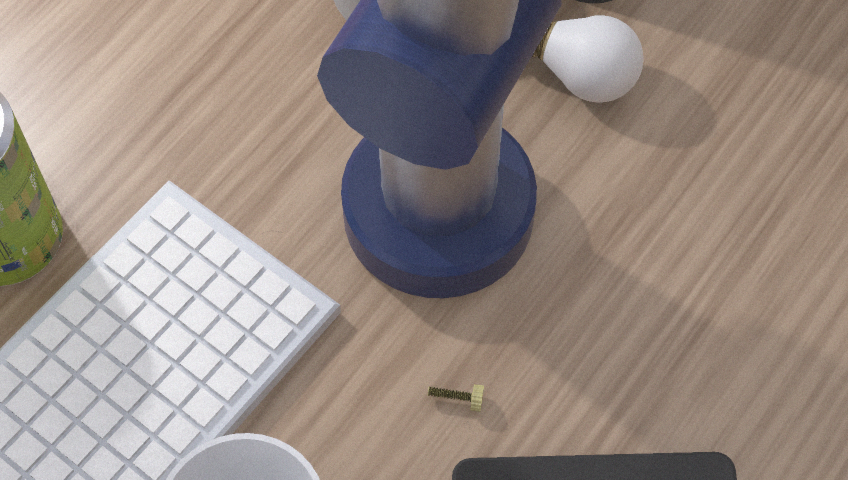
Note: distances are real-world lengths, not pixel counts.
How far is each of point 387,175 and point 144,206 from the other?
155mm

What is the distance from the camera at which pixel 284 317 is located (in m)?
0.810

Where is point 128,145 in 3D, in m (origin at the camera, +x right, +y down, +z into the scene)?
(-0.178, -0.057, 0.878)

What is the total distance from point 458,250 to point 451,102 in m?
0.169

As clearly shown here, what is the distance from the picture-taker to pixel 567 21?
0.872 meters

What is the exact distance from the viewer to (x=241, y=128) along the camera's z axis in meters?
0.884

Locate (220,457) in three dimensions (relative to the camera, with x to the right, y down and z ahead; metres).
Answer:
(-0.100, 0.107, 0.720)

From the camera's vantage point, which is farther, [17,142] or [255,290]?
[255,290]

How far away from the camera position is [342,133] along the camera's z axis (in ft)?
2.894

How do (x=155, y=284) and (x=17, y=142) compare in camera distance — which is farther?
(x=155, y=284)

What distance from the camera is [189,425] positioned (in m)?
0.777

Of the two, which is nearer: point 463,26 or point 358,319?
point 463,26

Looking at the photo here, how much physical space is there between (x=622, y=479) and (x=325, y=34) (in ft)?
1.106

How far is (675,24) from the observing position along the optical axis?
3.015 ft

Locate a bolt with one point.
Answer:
(461, 395)

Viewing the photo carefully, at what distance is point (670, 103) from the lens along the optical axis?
89.2cm

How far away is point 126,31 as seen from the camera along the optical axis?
91.7 cm

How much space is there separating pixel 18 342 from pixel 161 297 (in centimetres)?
8.1
